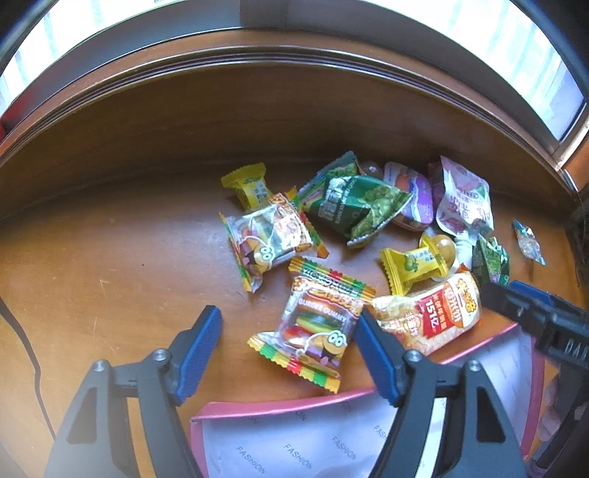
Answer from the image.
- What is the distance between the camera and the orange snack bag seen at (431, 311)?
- 118 mm.
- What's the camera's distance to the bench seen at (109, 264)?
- 139 mm.
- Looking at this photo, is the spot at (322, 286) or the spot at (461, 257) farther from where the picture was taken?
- The spot at (461, 257).
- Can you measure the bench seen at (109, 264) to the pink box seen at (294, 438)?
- 182 mm.
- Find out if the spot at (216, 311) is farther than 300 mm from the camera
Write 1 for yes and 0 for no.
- 0
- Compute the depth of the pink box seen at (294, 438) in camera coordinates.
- 99 mm.
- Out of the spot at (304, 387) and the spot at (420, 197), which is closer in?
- The spot at (304, 387).
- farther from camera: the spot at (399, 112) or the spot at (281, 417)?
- The spot at (399, 112).
